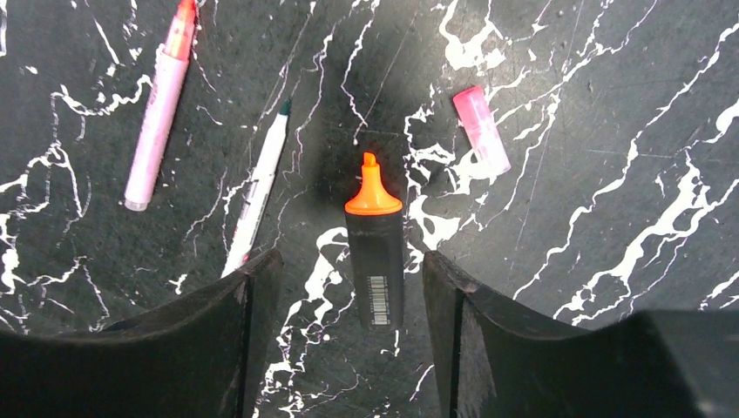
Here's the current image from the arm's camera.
width across the black orange-tipped highlighter near <373, 209>: 0.026 m.
breadth of the magenta cap near <471, 104>: 0.013 m.
true distance the black orange-tipped highlighter near <373, 209> to the magenta cap near <471, 104>: 0.062 m.
